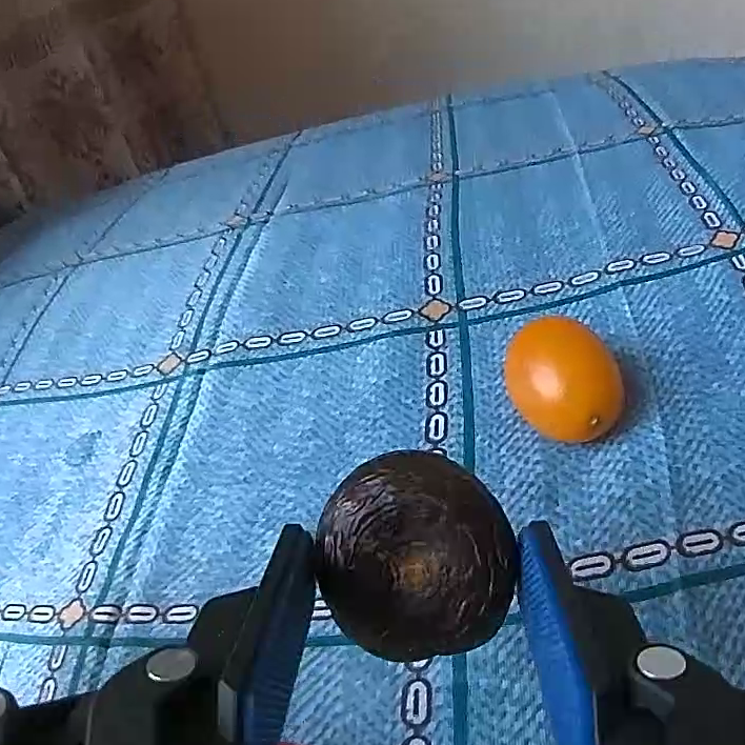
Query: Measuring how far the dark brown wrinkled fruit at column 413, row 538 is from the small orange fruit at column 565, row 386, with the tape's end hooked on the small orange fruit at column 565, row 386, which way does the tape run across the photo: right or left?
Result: Left.
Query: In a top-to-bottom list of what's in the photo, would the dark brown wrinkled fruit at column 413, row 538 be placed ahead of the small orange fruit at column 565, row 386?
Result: No.
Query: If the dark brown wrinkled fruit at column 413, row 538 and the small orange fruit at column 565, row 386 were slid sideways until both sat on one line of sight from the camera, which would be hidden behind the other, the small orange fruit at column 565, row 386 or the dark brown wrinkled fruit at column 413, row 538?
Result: The small orange fruit.
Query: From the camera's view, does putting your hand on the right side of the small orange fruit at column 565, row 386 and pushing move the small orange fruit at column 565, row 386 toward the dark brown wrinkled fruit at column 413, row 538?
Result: Yes.
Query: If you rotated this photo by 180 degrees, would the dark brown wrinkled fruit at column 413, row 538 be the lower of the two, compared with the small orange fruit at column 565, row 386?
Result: No.
